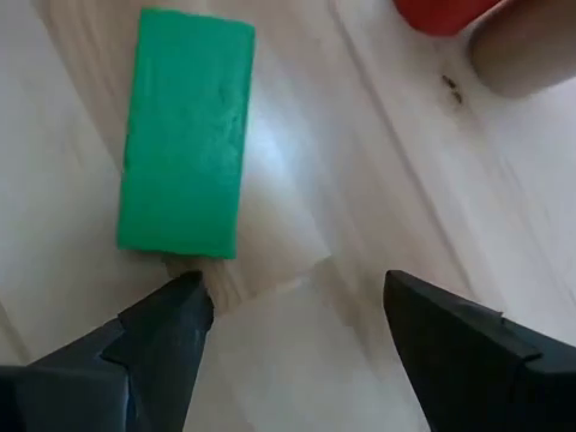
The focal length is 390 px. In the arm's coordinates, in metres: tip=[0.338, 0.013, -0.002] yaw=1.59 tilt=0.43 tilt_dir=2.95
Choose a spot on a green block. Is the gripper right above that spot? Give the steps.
Green block: at (183, 156)
Where the gripper would land: (297, 280)
Offset right in the picture ≈ -0.032 m
Offset up in the picture ≈ 0.033 m
Picture right, in the arm's axes = (cos(yaw), sin(yaw)) = (cos(1.59), sin(1.59)) = (-0.019, 1.000)
Picture up, in the arm's axes = (-sin(yaw), cos(yaw)) = (-1.000, -0.019)
Move = offset right × picture right + offset up × picture up = -0.032 × (-0.019, 1.000) + 0.033 × (-1.000, -0.019) = (-0.032, -0.033) m
Goal = tip + move = (0.338, 0.013) + (-0.032, -0.033) = (0.306, -0.020) m
Distance to move = √((-0.032)² + (-0.033)²) = 0.046 m
Lined up (within 0.02 m)? 0.046 ≥ 0.02, so no
